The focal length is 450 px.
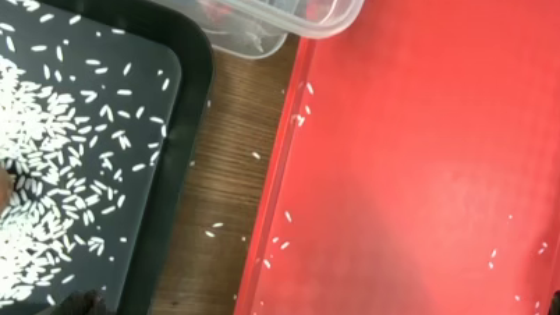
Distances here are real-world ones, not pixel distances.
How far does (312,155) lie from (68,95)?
13.8 centimetres

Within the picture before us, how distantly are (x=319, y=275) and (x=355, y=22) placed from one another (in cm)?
16.6

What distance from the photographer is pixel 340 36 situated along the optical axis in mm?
285

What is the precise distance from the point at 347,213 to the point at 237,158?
8.3 cm

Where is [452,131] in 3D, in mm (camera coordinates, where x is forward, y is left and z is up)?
(322, -127, 19)

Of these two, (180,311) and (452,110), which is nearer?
(180,311)

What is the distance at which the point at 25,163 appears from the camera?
0.234 meters

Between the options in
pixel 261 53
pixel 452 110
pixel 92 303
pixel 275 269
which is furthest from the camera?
pixel 452 110

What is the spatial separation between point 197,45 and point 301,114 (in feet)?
0.268

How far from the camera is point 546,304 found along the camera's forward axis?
375mm

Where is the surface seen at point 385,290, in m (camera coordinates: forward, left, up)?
(0.315, -0.075, -0.095)

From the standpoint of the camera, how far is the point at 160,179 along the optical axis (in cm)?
25.3

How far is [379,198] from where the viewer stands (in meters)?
0.306

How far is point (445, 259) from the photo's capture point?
1.085 ft

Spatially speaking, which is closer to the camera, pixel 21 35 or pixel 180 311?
pixel 21 35

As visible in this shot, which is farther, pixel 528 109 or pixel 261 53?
pixel 528 109

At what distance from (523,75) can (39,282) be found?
0.353 metres

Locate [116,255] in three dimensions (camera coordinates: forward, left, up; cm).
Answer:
(25.3, 8.7, -5.3)

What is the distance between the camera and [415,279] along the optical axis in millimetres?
323

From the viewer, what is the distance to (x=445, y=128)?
31.9 centimetres

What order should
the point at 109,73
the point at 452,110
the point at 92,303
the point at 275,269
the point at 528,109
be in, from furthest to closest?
the point at 528,109 → the point at 452,110 → the point at 275,269 → the point at 109,73 → the point at 92,303

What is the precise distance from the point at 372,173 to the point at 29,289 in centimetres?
20.5

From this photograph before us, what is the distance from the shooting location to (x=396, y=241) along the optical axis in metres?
0.314
